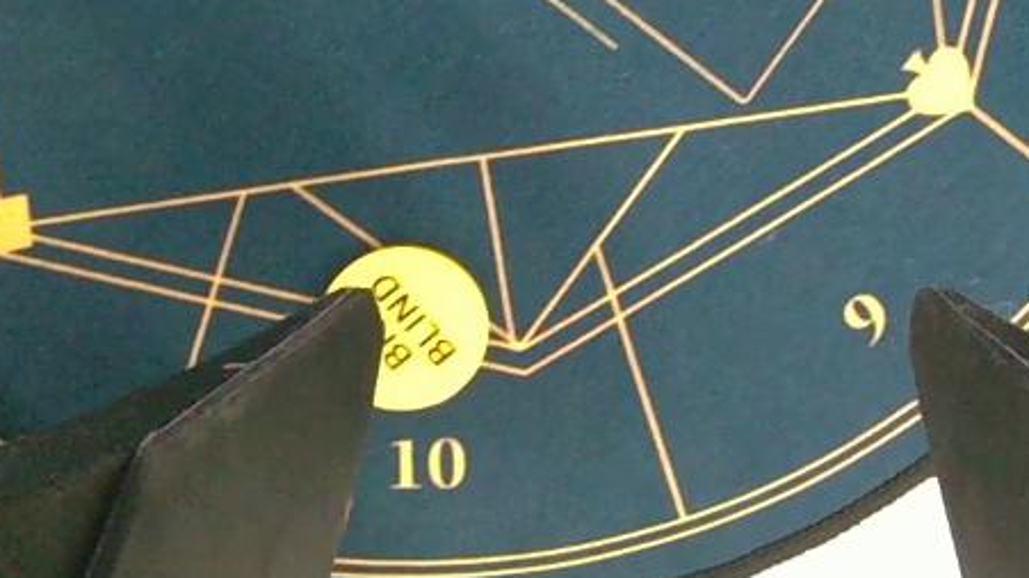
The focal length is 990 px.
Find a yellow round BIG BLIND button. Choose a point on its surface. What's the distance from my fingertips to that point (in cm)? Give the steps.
Where the fingertips would meet: pixel (649, 299), depth ~ 14.9 cm
Yellow round BIG BLIND button: pixel (427, 291), depth ~ 29.7 cm
Ahead = object depth - fingertip depth = 29.7 - 14.9 = 14.8 cm
Right of the fingertips ~ -6.9 cm
Down from the fingertips ~ 1.6 cm
Straight-line distance = sqrt(ahead**2 + right**2 + down**2) = sqrt(14.8**2 + (-6.9)**2 + 1.6**2) = 16.4 cm
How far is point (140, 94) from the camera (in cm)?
28.8
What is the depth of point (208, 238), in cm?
29.5
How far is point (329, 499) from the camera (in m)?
0.126
